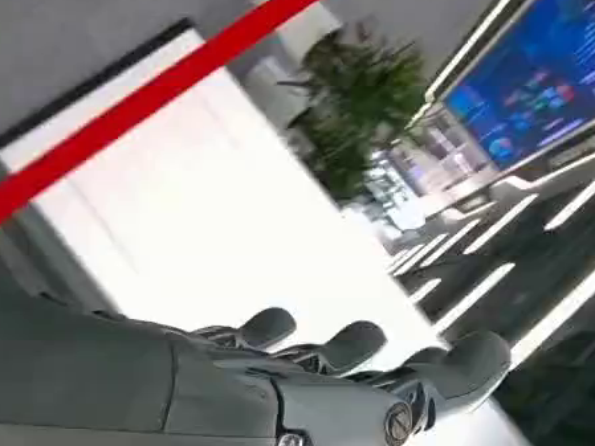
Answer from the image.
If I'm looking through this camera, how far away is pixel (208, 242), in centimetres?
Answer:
Roughly 266.9 centimetres.
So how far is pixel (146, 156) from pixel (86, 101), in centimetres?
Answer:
Around 34.4 centimetres, point to point.
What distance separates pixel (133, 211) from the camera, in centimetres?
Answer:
262.3 centimetres or so.
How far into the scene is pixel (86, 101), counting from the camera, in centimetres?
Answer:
The camera is 257.6 centimetres from pixel (86, 101).
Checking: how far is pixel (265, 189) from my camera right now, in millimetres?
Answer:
2718 millimetres.
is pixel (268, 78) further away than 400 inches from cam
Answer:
nope
